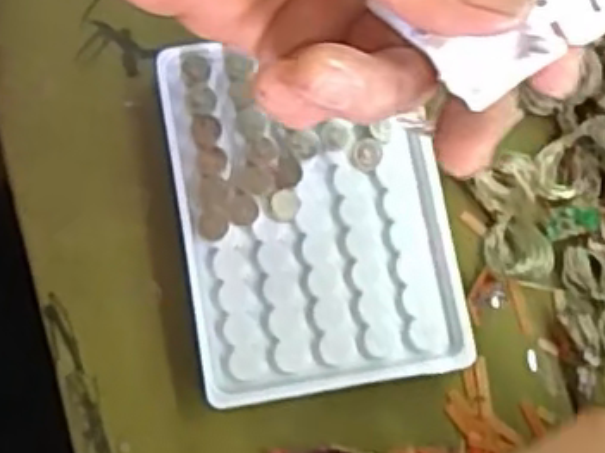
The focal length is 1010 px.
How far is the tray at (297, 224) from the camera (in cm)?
36.0
